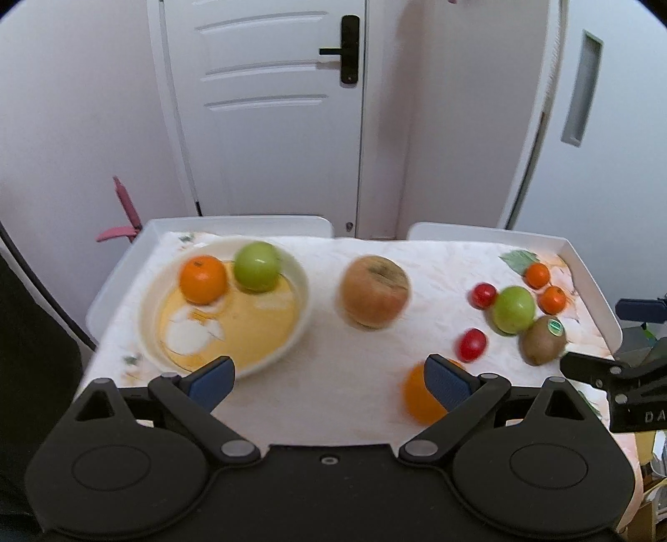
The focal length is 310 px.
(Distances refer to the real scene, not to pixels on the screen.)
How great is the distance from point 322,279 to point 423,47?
0.965 m

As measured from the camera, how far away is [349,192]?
1.320 meters

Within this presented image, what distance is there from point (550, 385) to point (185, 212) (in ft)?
5.108

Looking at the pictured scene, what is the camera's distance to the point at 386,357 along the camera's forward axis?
0.300 m

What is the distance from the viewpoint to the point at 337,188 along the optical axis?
1.308m

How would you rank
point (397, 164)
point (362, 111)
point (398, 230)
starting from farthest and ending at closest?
point (398, 230)
point (397, 164)
point (362, 111)

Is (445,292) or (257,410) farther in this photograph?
(445,292)

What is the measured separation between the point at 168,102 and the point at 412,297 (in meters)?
1.248

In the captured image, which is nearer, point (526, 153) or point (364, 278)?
point (364, 278)

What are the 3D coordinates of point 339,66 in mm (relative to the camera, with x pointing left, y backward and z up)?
(-35, -916, 800)

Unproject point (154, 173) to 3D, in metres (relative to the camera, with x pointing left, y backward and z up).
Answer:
(0.711, -1.054, 0.464)

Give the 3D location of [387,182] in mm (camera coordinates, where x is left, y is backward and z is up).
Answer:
(-246, -1276, 453)

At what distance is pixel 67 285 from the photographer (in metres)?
0.641

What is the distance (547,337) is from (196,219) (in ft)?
1.541

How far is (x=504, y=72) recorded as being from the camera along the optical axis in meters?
0.366

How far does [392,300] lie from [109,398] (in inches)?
9.77

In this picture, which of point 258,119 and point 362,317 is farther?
point 258,119

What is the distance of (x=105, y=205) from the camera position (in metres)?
0.787

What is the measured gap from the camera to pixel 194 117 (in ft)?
3.455

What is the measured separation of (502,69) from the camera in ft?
1.216

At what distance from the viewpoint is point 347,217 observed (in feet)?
4.650

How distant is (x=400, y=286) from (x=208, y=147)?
47.30 inches

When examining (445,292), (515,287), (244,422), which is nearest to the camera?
(244,422)
